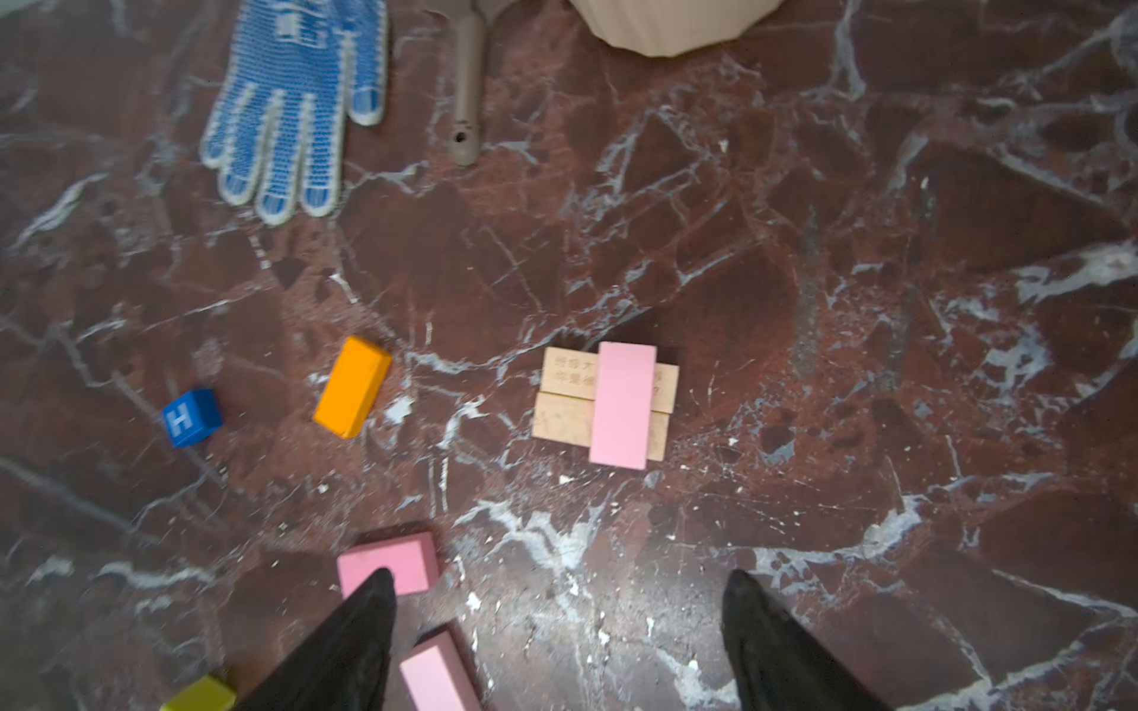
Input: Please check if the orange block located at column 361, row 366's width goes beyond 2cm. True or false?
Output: true
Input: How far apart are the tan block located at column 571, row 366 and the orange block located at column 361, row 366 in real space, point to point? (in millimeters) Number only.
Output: 137
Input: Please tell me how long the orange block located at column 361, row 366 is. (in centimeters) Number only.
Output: 6.0
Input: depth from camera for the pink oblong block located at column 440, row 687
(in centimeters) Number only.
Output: 24.0
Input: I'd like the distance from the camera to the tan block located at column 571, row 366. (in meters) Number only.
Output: 0.231
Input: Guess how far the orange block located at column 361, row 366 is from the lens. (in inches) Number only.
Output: 10.2
